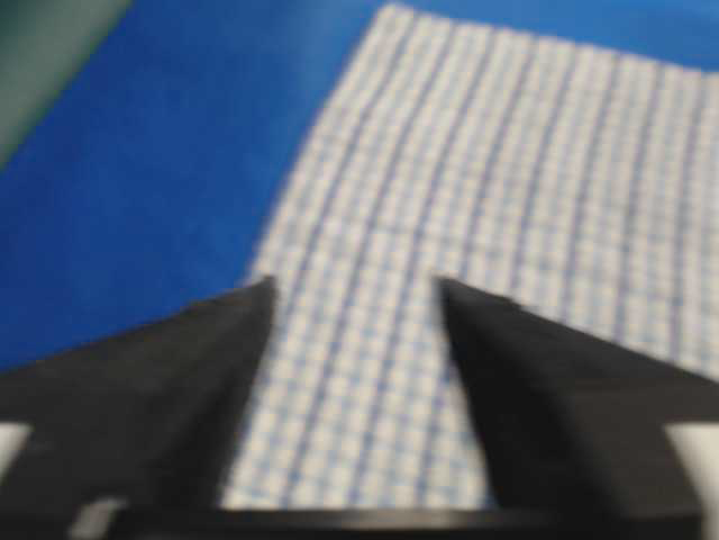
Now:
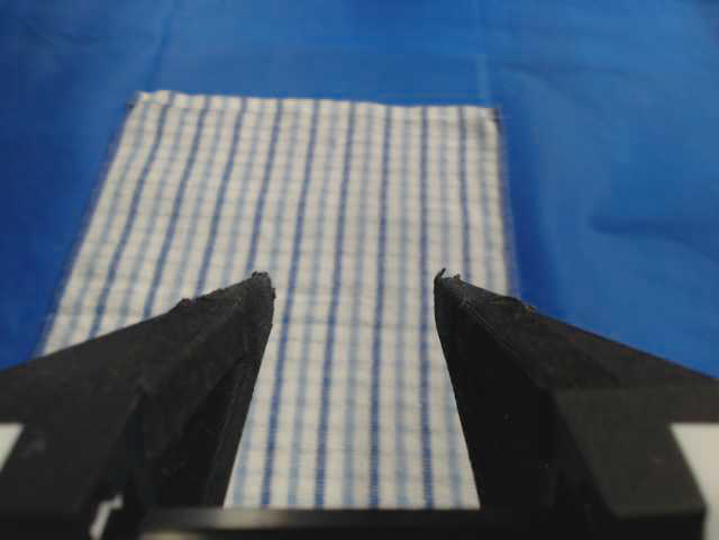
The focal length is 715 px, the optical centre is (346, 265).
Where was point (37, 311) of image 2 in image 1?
[245, 237]
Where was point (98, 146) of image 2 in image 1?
[323, 65]
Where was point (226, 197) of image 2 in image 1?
[458, 134]
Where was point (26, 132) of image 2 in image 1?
[251, 42]
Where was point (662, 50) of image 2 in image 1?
out of view
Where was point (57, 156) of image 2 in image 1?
[280, 72]
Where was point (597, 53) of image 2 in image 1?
out of view
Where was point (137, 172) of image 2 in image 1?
[362, 99]
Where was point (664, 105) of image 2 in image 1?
out of view
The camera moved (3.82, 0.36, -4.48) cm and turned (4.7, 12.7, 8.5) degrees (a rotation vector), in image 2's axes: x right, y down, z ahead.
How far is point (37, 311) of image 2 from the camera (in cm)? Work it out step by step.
Same point in image 1: (245, 237)
Lens distortion: small
With the camera's turn undone = (245, 237) rotated by (-4.7, -12.7, -8.5) degrees = (77, 324)
Shift in x = 77 - 37 = 40 px
Pixels from centre = 77 - 346 = -269 px
Depth = (focal length · move right - pixels from centre · move ahead) / shift = (715 · 3.82 - (-269) · (-4.48)) / 40 = (2731.3 - 1205.12) / 40 = 1526.18 / 40 = 38.2 cm
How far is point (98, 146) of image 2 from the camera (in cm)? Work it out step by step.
Same point in image 1: (323, 65)
Lens distortion: small
With the camera's turn undone = (323, 65) rotated by (-4.7, -12.7, -8.5) degrees = (137, 138)
Shift in x = 137 - 98 = 39 px
Pixels from centre = 137 - 346 = -209 px
Depth = (focal length · move right - pixels from centre · move ahead) / shift = (715 · 3.82 - (-209) · (-4.48)) / 39 = (2731.3 - 936.32) / 39 = 1794.98 / 39 = 46.0 cm
